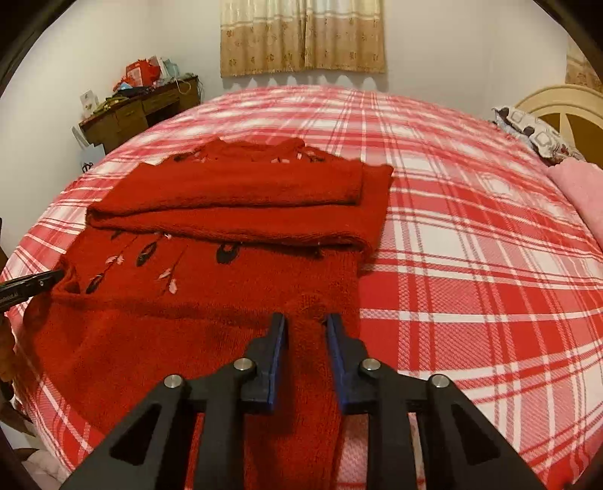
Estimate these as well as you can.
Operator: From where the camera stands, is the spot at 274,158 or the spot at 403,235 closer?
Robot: spot at 403,235
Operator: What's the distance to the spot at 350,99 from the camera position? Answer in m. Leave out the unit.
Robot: 0.657
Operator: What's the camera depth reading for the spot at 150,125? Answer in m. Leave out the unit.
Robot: 1.433
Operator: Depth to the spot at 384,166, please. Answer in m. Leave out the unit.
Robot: 0.249
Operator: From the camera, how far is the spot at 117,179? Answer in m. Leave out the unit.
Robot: 0.322
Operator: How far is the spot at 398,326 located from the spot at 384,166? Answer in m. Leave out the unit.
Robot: 0.198
